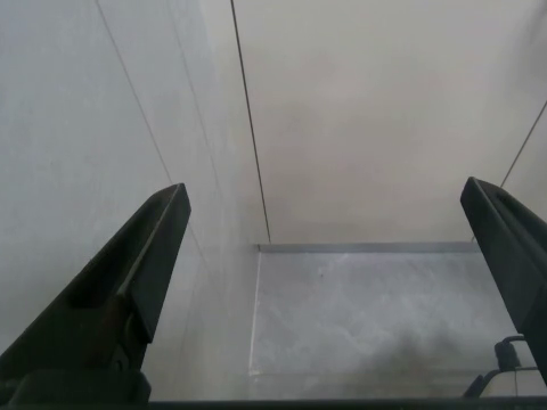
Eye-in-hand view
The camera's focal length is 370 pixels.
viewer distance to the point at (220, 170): 461 mm
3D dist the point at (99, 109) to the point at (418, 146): 443 mm
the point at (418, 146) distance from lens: 527 mm
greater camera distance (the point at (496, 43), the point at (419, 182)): the point at (419, 182)
